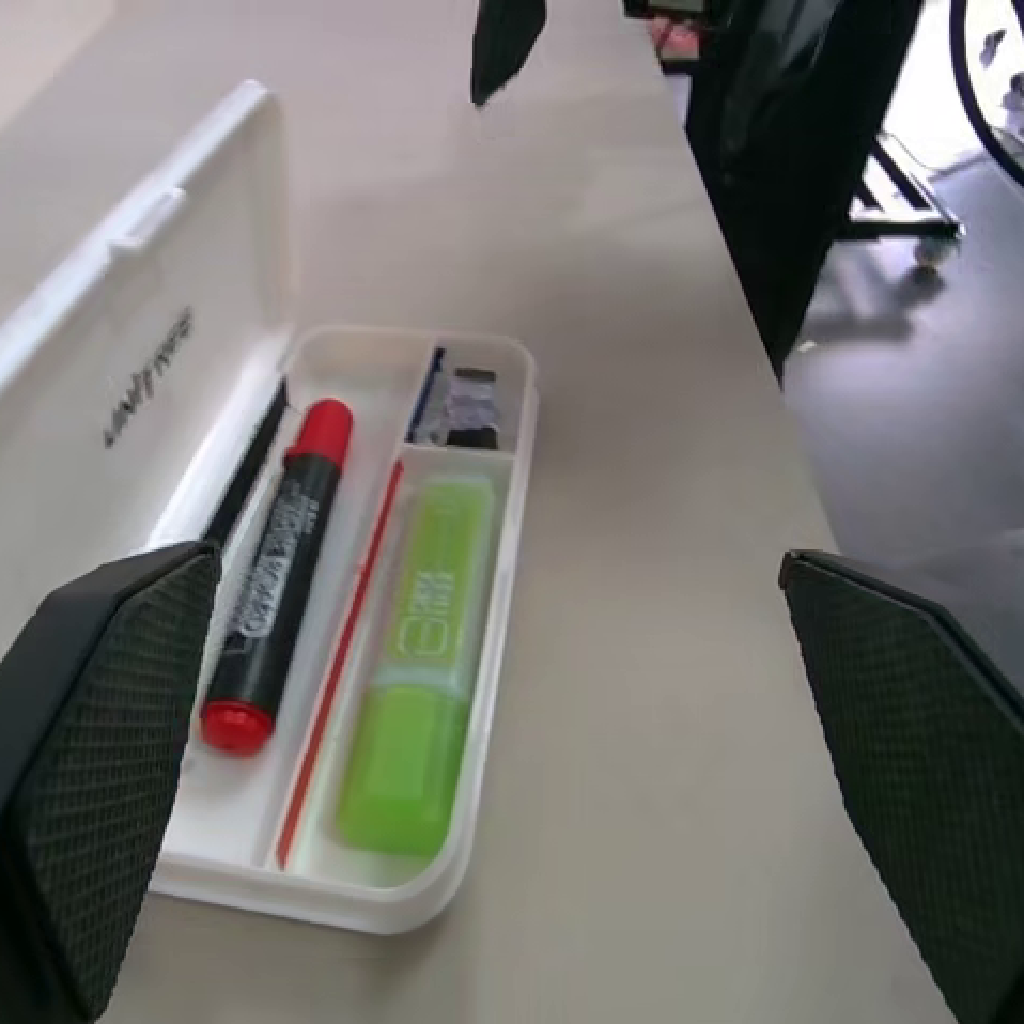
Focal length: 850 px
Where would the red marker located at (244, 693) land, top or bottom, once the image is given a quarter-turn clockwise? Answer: top
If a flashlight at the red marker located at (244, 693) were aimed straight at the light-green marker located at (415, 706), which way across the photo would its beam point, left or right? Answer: right
